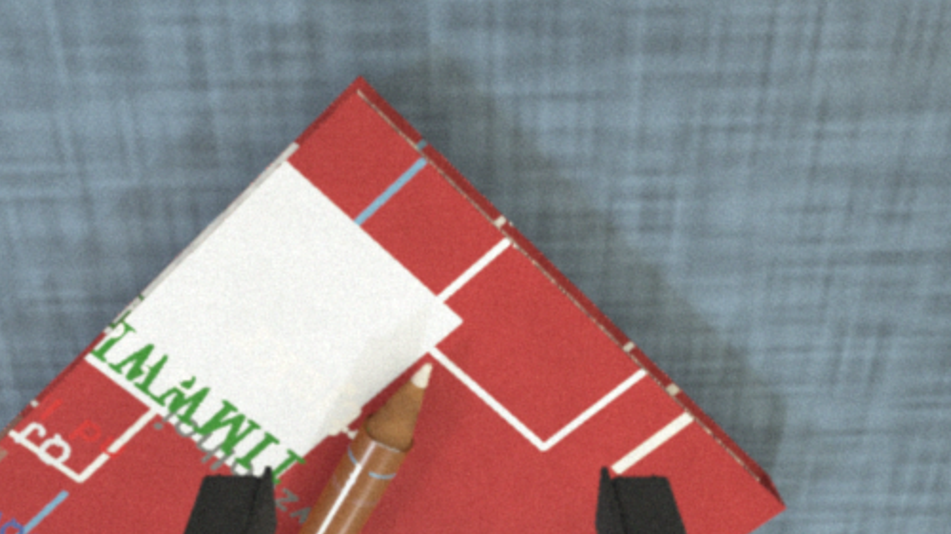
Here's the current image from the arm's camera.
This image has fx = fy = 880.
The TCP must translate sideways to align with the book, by 25 mm to the left.
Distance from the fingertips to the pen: 60 mm.
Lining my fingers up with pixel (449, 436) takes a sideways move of 2 mm to the right.
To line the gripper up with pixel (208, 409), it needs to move 46 mm to the left.
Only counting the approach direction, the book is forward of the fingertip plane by 54 mm.
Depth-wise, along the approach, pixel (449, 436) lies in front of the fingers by 54 mm.
